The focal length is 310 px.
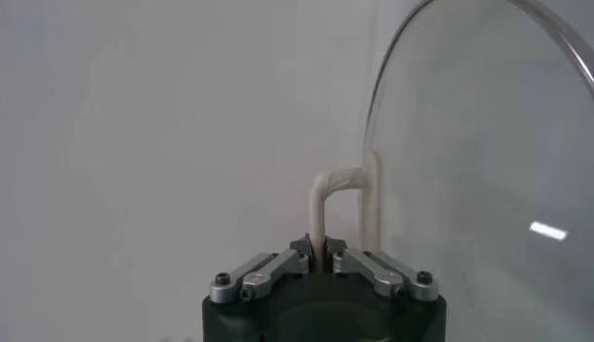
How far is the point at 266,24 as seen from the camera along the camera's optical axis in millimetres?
530

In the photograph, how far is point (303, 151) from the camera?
1.879 ft

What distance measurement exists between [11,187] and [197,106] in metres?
0.361

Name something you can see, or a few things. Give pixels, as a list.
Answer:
- white handle [344, 178]

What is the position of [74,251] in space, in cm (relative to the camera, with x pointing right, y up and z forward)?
(-42.3, -14.9, 57.1)

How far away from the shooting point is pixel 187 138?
554 millimetres

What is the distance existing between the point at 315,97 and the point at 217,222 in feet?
0.976

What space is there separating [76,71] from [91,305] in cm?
43.8

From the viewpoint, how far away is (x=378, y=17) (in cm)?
52.8

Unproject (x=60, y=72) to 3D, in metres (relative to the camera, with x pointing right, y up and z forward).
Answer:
(-0.405, 0.170, 0.514)

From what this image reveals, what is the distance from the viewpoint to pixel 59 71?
0.514m

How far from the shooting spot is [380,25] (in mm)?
512

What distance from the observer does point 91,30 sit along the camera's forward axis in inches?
19.97

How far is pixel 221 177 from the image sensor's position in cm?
57.2

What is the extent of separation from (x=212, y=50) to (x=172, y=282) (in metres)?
0.442
